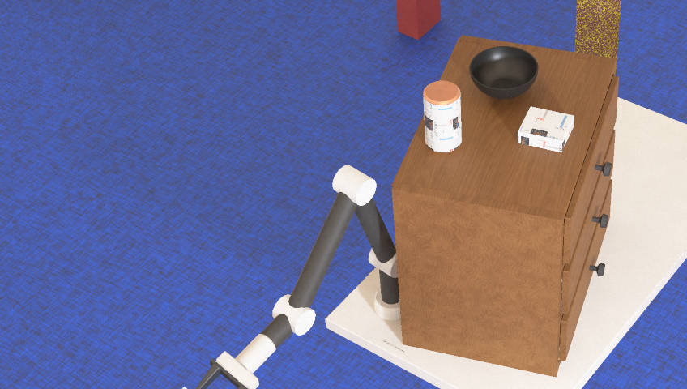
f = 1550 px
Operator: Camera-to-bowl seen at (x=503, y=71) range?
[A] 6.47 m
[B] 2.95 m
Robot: B
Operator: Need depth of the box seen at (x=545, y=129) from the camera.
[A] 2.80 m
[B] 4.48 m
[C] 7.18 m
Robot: A
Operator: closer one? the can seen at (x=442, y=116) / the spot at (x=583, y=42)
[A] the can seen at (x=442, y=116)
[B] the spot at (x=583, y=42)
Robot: A
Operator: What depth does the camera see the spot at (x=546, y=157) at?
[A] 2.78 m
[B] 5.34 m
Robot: A
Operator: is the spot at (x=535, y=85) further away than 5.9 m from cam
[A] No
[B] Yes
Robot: A
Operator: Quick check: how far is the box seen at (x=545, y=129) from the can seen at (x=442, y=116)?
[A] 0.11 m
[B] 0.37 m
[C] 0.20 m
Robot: C
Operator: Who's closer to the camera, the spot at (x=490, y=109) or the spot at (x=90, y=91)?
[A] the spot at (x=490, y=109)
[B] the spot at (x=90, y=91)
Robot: A
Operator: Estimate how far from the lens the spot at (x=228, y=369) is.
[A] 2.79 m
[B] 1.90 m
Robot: A
